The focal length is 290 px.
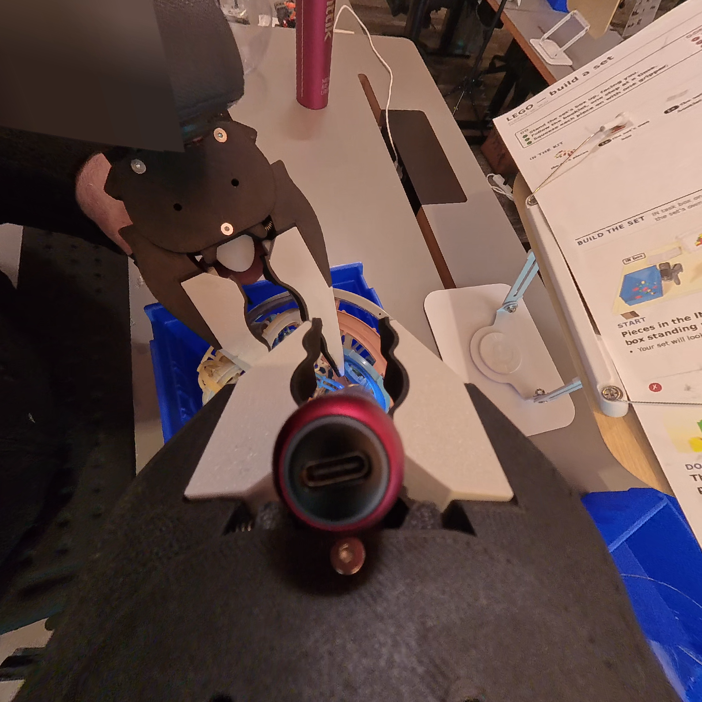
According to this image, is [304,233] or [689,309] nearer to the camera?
[304,233]

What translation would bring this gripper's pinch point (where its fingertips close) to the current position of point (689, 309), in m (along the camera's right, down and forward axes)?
(0.239, -0.015, 0.056)

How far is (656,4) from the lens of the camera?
2794mm

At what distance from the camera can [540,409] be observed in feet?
1.30

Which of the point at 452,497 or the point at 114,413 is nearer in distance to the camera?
the point at 452,497

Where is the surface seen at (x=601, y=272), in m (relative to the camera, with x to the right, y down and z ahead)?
(0.203, -0.064, 0.238)

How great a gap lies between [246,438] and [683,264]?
315 millimetres

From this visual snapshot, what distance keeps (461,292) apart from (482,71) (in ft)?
10.72

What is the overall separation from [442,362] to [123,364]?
36.2 centimetres

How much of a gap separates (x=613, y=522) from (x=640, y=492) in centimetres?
5.8

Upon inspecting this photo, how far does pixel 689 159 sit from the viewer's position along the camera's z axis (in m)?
0.23

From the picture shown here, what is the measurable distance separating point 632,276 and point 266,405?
0.29 metres

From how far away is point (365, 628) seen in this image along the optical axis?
42 millimetres

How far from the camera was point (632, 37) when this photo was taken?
0.29 meters

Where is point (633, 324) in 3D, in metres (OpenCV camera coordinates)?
(0.214, -0.020, 0.223)

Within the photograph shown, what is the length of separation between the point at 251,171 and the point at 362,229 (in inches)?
13.39

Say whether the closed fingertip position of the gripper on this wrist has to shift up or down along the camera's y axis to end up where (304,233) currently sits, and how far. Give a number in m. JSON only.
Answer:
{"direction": "up", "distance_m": 0.054}

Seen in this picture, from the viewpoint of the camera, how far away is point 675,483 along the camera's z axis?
198 millimetres

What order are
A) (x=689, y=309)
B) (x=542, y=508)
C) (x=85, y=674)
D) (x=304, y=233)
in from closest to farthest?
(x=85, y=674)
(x=542, y=508)
(x=304, y=233)
(x=689, y=309)

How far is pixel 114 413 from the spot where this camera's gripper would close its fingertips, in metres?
0.30

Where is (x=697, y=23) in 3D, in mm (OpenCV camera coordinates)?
(303, -286, 258)

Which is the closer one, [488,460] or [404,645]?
[404,645]

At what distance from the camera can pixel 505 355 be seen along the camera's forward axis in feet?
1.35

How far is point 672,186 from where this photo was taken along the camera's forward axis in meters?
0.23

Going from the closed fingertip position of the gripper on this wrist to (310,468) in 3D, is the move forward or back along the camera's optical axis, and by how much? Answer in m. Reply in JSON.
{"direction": "back", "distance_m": 0.097}

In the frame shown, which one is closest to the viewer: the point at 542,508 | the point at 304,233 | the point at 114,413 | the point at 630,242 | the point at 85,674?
the point at 85,674

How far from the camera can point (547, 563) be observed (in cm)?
5.2
